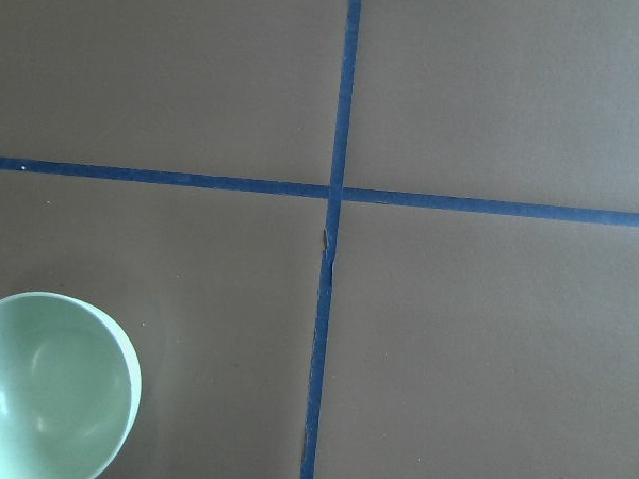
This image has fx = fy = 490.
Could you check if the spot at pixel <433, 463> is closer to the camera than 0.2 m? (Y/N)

N

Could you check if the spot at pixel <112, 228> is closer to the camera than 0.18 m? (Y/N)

N

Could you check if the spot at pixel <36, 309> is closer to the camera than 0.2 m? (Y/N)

N

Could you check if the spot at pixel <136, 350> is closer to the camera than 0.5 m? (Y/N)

Y

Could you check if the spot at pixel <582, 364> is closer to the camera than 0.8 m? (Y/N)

Y

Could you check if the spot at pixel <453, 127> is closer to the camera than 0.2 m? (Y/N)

N

